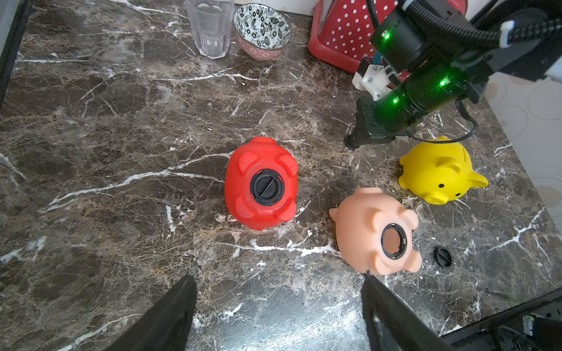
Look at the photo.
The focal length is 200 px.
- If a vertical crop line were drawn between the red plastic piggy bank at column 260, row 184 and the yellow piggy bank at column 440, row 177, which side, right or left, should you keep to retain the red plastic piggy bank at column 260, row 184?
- Left
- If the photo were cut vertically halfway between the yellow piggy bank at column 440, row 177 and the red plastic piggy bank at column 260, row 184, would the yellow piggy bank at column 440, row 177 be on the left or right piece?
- Right
